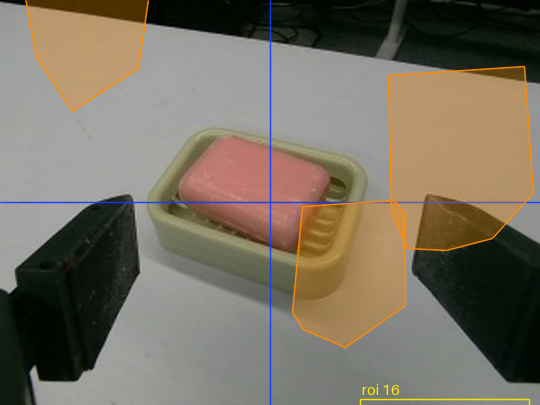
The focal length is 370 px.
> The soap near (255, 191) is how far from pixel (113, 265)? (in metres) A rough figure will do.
0.13 m
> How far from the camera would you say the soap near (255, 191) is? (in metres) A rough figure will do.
0.20 m
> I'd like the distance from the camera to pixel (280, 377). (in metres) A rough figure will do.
0.19 m
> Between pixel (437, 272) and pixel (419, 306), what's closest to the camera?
pixel (437, 272)
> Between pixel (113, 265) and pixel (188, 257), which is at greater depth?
pixel (188, 257)
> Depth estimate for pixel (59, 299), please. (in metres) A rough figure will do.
0.06 m
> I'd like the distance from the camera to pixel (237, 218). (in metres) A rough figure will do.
0.20 m
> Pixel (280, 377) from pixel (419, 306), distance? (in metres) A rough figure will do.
0.09 m
